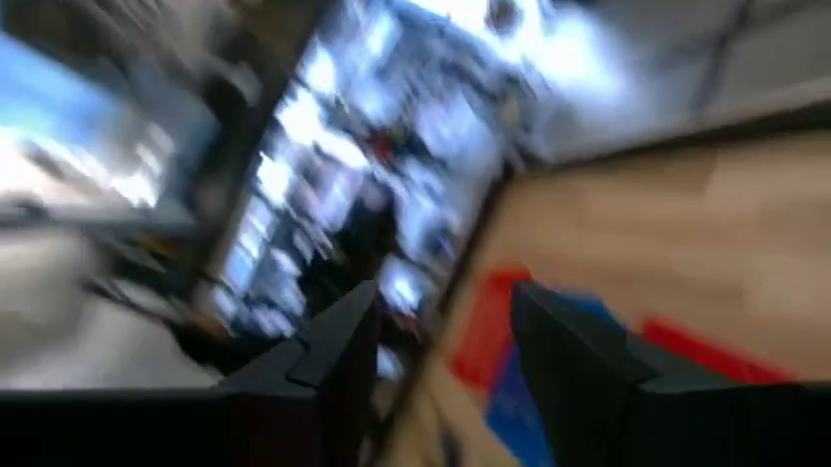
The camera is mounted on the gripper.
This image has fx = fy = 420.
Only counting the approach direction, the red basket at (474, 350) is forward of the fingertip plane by 345 millimeters.
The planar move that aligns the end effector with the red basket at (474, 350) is 66 millimeters right and 269 millimeters down.
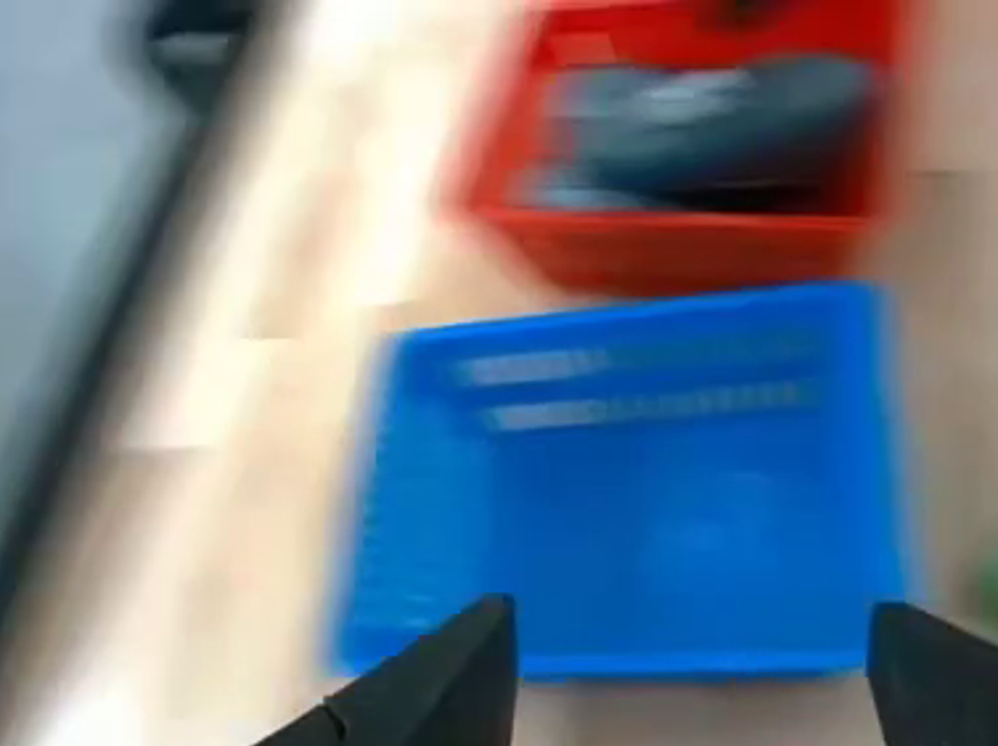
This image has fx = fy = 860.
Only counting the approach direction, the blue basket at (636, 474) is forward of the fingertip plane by 178 millimeters.
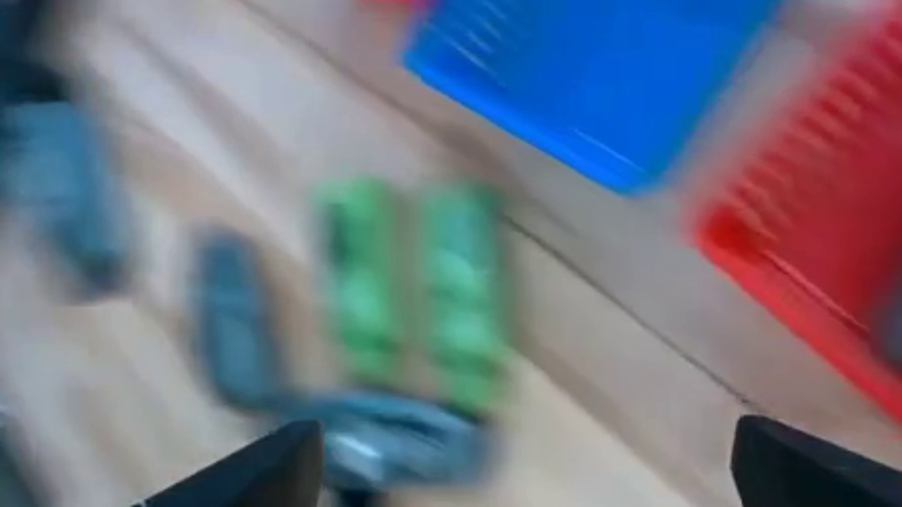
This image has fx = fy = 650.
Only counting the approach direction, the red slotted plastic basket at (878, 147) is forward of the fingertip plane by 145 millimeters.
